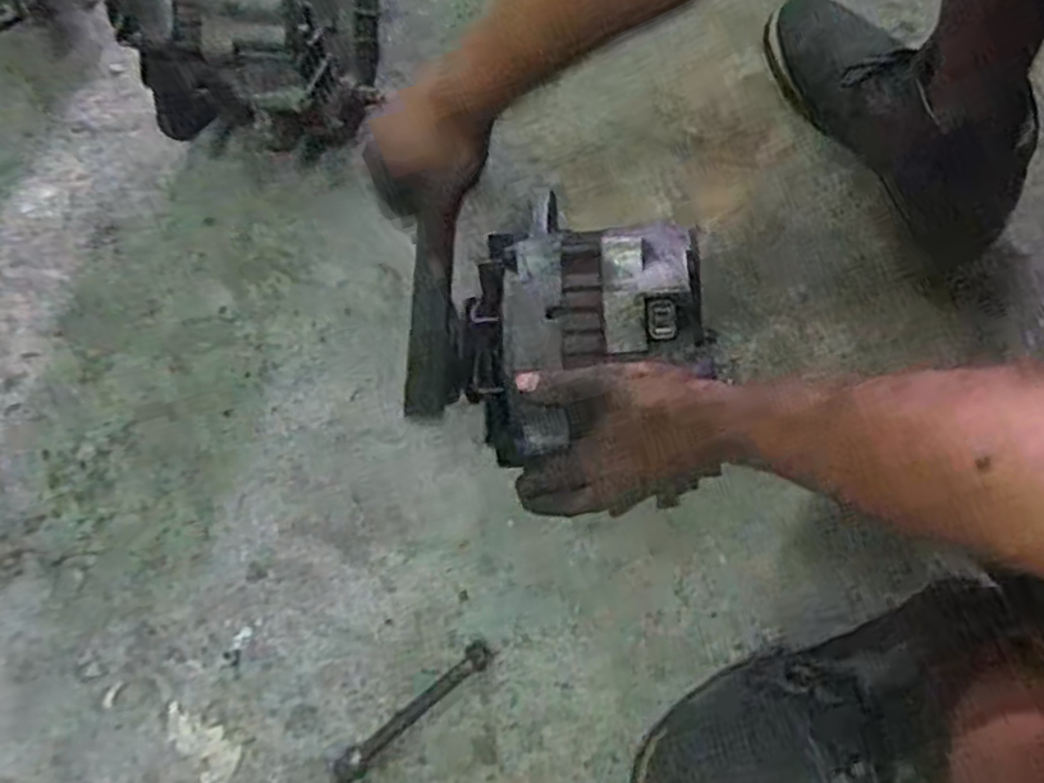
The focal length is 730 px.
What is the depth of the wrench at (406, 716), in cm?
54.6
